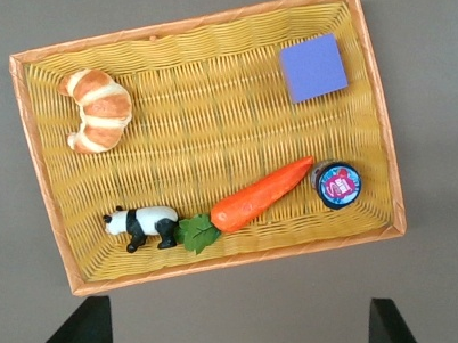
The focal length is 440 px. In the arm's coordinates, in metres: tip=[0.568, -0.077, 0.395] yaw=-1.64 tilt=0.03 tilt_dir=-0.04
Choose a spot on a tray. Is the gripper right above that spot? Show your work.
Tray: pixel (37, 154)
Where the gripper would land: (260, 193)
Gap right in the image ≈ -0.250 m
Gap up in the image ≈ 0.053 m
Image right, in the arm's axes = (cos(yaw), sin(yaw)) = (cos(-1.64), sin(-1.64)) = (-0.069, -0.998)
Image up, in the arm's axes = (-sin(yaw), cos(yaw)) = (0.998, -0.069)
Move = gap right · image right + gap up · image up = -0.250 · (-0.069, -0.998) + 0.053 · (0.998, -0.069) = (0.070, 0.246) m
Goal = tip + move = (0.568, -0.077) + (0.070, 0.246) = (0.638, 0.169) m
Length of the move = √(0.070² + 0.246²) = 0.256 m
Lined up (within 0.02 m)? 0.256 ≥ 0.02, so no
